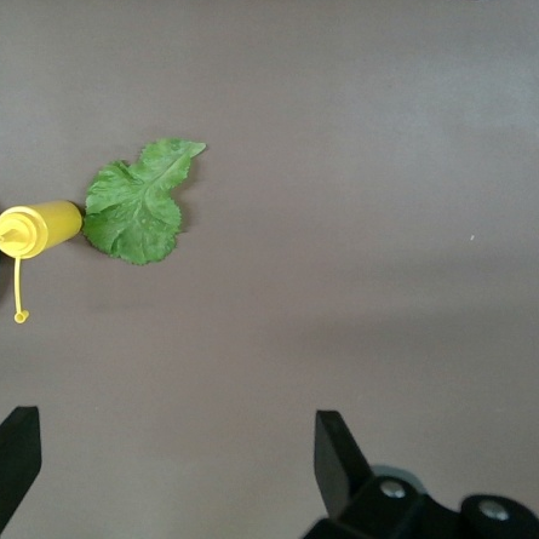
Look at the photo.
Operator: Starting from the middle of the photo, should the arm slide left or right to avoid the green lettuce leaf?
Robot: Right.
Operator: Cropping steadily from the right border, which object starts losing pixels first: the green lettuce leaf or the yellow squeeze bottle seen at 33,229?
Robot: The green lettuce leaf.
